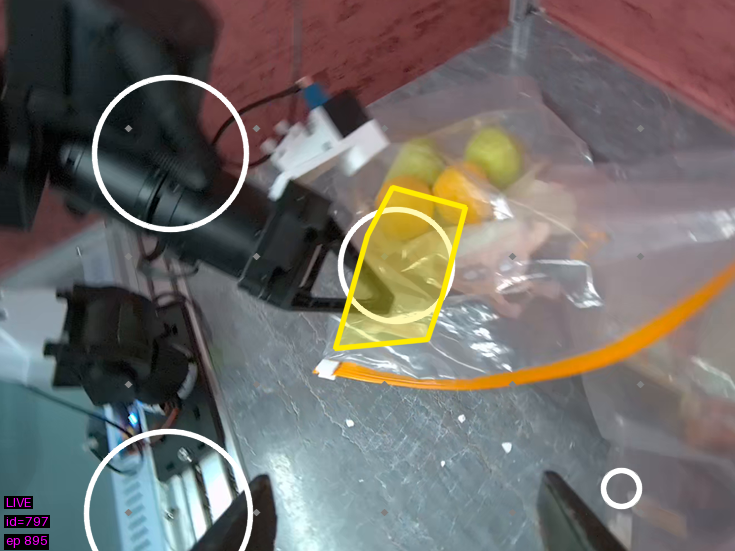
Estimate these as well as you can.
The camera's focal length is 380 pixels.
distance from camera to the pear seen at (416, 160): 47 centimetres
